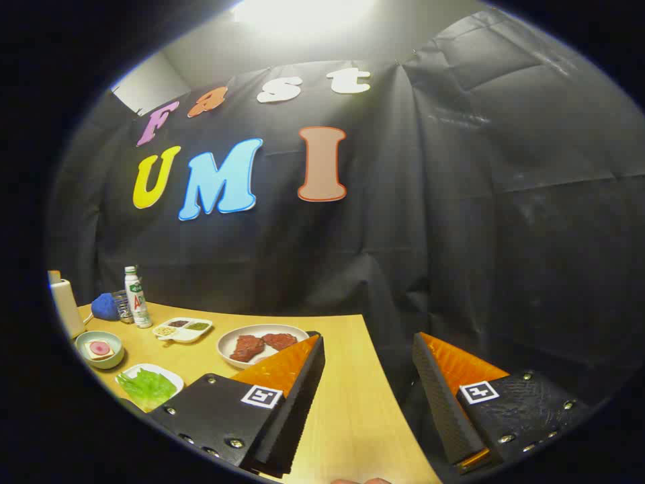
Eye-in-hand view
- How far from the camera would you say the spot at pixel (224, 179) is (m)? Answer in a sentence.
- The spot at pixel (224, 179) appears at a camera distance of 0.692 meters.
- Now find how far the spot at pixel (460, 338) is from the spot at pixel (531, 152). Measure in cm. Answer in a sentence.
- A string stretched from the spot at pixel (531, 152) to the spot at pixel (460, 338) would measure 61.8 centimeters.
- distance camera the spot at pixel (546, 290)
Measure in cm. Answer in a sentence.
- From the lens, the spot at pixel (546, 290) is about 27.0 centimeters away.
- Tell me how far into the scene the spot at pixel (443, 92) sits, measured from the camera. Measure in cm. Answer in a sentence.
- From where the picture was taken, the spot at pixel (443, 92) is about 51.6 centimeters away.
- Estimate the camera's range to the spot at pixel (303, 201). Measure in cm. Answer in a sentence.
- The range from the camera to the spot at pixel (303, 201) is 67.4 centimeters.
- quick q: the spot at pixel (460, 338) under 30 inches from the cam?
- Yep.
